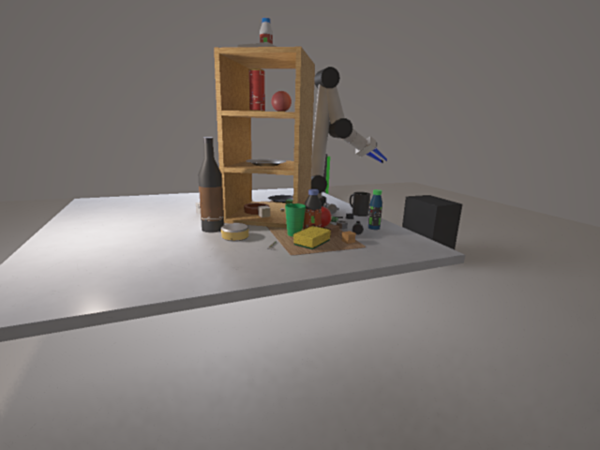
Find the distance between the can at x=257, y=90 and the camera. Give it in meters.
Approximately 1.09 m
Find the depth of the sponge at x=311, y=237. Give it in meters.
Approximately 0.95 m
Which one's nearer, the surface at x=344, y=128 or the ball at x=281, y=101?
The ball at x=281, y=101
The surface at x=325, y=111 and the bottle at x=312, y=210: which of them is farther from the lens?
The surface at x=325, y=111
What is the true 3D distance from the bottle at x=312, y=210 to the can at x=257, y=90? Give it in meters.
Approximately 0.44 m
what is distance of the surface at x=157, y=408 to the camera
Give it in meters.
Approximately 1.34 m
